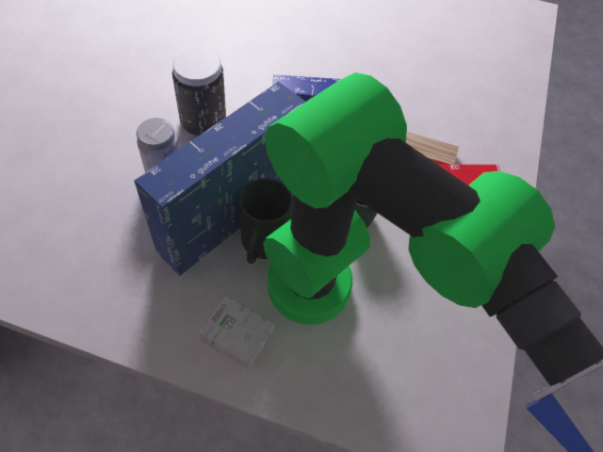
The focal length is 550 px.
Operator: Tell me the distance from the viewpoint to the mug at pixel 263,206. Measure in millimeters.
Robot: 875 mm.
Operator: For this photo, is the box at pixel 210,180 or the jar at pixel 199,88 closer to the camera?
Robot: The box.
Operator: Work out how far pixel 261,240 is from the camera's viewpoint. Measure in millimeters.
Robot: 820 mm.
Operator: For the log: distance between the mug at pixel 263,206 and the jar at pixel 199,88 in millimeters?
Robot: 220 mm.
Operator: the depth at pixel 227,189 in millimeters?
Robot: 777 mm.
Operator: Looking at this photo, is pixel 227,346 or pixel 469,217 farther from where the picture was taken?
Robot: Pixel 227,346.
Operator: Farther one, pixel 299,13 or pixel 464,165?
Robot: Pixel 299,13.
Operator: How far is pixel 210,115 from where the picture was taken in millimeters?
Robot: 946 mm.
